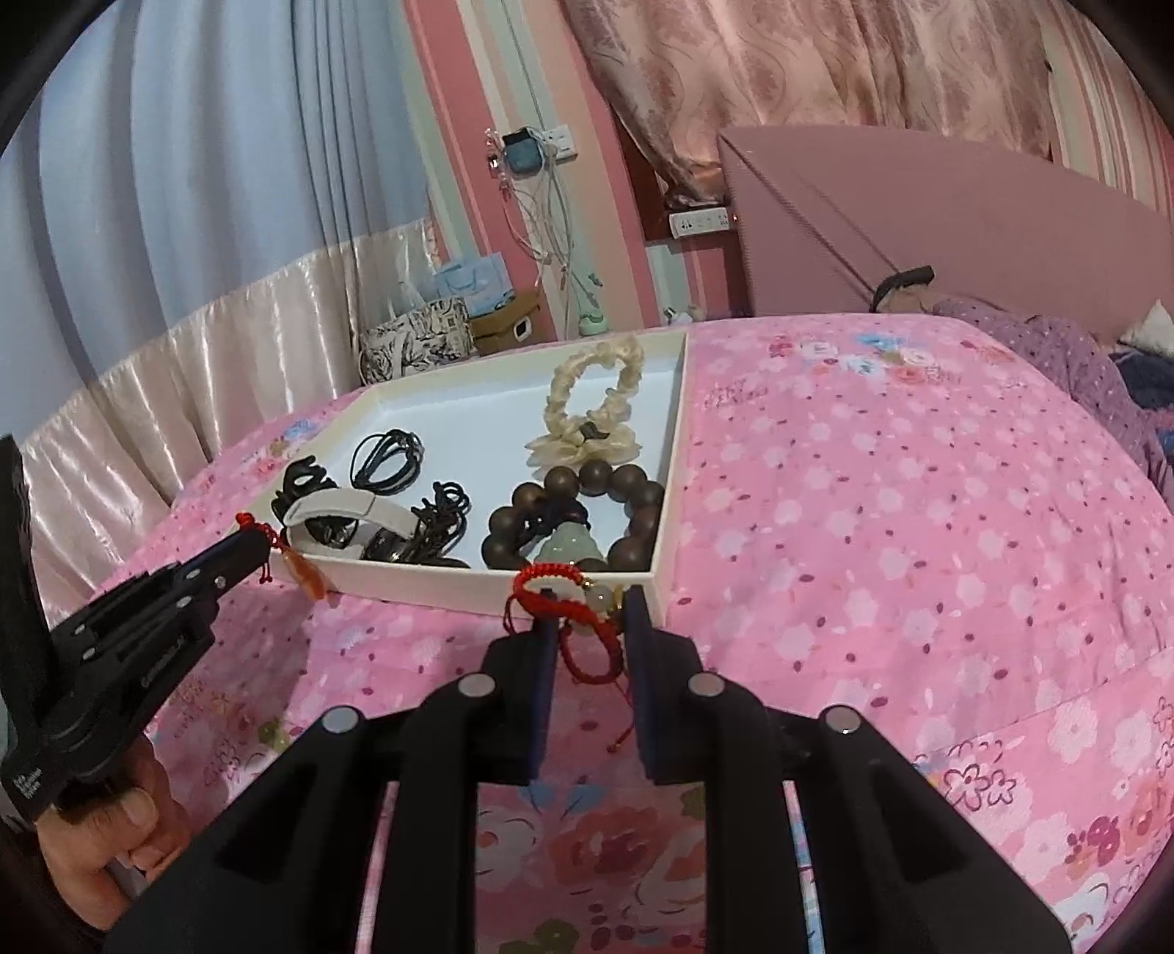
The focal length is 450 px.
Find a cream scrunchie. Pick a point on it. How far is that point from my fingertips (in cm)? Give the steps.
Where the fingertips would meet: pixel (591, 606), depth: about 12.9 cm
Cream scrunchie: pixel (577, 439), depth: about 25.6 cm
Ahead = object depth - fingertip depth = 25.6 - 12.9 = 12.7 cm
Right of the fingertips: about -0.7 cm
Down from the fingertips: about -6.1 cm
Straight-line distance = sqrt(ahead^2 + right^2 + down^2) = sqrt(12.7^2 + (-0.7)^2 + (-6.1)^2) = 14.1 cm
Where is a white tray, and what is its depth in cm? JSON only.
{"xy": [475, 415], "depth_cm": 37.7}
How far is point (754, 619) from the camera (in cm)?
15.8
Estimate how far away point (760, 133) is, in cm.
73.1
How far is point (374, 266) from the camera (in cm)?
88.1
